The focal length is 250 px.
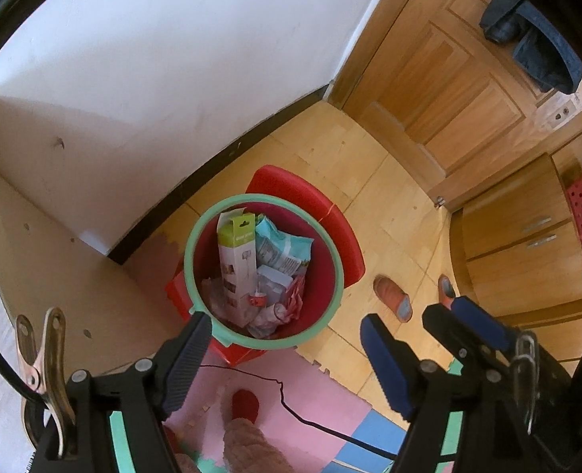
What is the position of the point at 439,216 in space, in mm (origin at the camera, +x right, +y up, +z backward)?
(860, 124, -1240)

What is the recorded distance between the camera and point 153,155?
0.552m

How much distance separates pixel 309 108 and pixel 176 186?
878 millimetres

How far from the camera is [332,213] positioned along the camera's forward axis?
1.456 ft

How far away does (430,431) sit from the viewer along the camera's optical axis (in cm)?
4.6

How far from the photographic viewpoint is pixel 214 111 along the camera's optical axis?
637 mm

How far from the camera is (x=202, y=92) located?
0.529 m

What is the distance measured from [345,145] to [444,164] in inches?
22.06

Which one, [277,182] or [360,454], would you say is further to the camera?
[360,454]

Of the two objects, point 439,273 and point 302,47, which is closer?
point 302,47

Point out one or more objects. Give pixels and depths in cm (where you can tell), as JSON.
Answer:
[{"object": "black cable", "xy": [314, 425]}, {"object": "red stool", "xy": [315, 202], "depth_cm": 44.8}, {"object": "wooden shelf", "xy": [56, 258]}, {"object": "cabinet", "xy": [525, 250]}, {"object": "teal packet", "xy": [280, 246], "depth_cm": 43.1}]

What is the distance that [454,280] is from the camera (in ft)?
3.733

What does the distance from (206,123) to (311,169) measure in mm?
563

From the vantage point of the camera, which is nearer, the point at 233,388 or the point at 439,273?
the point at 233,388

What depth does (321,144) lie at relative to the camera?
1167 millimetres

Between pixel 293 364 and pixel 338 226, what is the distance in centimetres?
60.2

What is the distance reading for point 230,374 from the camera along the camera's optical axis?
740mm

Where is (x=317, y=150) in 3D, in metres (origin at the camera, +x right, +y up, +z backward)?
(0.130, 0.421, -1.146)
